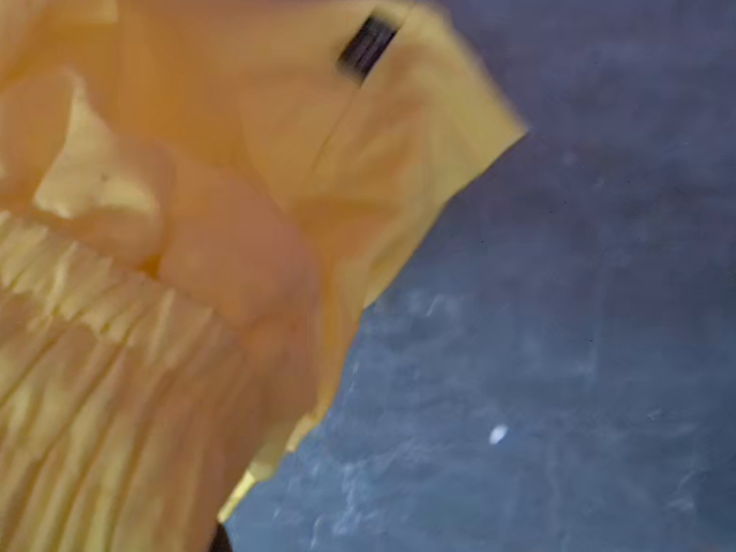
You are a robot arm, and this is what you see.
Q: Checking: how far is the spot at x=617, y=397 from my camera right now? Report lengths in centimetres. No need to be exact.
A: Approx. 35 centimetres
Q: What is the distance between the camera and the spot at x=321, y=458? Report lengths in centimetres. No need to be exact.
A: Approx. 30 centimetres
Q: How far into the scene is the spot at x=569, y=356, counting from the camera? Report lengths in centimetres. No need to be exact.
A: Approx. 34 centimetres
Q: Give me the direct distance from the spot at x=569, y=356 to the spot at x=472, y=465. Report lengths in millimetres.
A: Approx. 68 millimetres
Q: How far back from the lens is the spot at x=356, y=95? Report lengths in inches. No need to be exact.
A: Approx. 11 inches
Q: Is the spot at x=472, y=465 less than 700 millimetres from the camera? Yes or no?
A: Yes
